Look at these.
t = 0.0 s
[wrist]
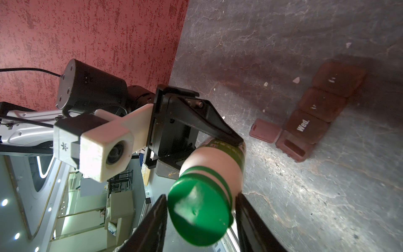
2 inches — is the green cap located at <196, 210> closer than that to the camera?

nope

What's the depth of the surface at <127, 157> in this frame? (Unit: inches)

4.8 inches

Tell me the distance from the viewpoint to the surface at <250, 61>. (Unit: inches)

11.1 inches

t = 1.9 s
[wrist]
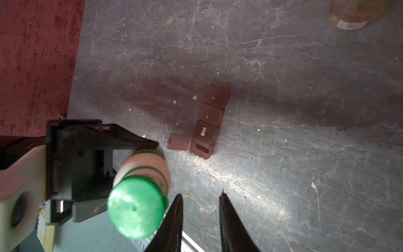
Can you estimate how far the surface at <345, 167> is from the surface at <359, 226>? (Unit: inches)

2.6 inches

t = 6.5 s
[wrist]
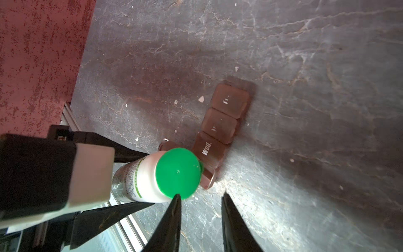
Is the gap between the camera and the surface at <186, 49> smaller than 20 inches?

yep

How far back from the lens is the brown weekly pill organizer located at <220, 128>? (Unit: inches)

6.2 inches

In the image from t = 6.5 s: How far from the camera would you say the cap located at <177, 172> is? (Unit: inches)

4.7 inches

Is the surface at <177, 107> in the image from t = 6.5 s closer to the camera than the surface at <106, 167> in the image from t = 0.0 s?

nope

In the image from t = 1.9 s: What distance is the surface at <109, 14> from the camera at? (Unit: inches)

16.0 inches

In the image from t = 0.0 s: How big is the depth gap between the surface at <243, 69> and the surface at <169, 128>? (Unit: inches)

5.0 inches

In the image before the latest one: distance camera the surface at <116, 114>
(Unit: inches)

15.3 inches

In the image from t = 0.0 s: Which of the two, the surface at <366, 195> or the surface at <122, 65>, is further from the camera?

the surface at <122, 65>

